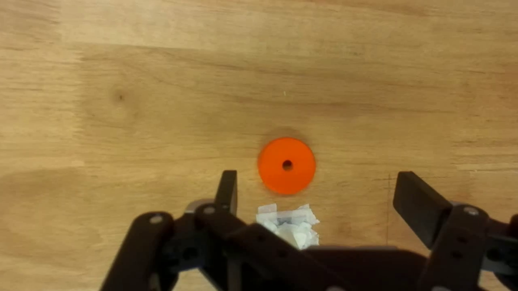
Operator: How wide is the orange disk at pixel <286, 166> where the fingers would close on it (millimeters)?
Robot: 36 millimeters
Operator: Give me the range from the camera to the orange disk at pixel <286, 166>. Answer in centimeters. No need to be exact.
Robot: 19 centimeters
